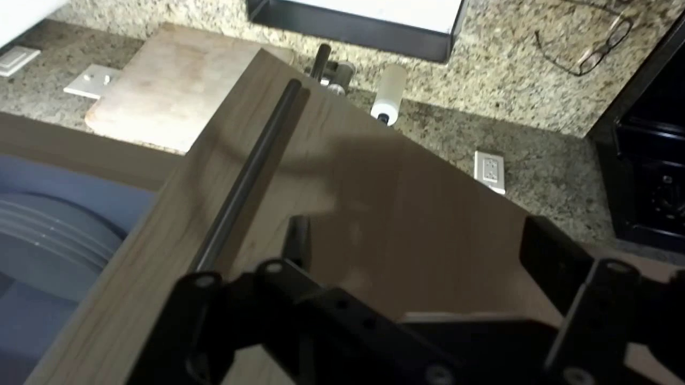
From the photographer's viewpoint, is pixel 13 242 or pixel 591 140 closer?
pixel 13 242

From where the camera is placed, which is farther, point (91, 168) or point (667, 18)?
point (667, 18)

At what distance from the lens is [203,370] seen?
0.264 ft

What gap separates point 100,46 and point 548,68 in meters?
1.156

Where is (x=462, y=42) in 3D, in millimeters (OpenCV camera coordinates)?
(272, -350, 909)

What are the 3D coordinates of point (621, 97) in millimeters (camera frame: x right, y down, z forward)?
(635, -220, 902)

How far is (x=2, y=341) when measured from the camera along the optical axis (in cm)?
60.6

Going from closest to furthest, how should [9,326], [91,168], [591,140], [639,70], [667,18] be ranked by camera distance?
[91,168]
[9,326]
[667,18]
[639,70]
[591,140]

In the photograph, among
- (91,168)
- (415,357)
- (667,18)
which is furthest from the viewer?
(667,18)

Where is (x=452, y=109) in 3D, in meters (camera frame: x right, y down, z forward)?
(0.287, -0.225, 1.049)

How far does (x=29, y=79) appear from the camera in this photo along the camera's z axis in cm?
97.2

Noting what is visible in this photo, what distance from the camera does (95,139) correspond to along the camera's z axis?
0.511 meters

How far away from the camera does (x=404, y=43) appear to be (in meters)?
1.007

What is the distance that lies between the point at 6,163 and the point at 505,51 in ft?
3.082

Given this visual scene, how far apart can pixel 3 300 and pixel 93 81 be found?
22.50 inches

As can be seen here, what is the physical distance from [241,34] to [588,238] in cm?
95.9

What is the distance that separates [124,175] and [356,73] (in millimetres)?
696

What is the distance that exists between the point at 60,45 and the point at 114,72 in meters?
0.210

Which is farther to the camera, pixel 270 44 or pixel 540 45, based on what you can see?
pixel 270 44

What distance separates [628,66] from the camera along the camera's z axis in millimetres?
862

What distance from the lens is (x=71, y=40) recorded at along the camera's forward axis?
1.080 metres

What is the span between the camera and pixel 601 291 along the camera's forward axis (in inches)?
3.91

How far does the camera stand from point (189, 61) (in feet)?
3.194
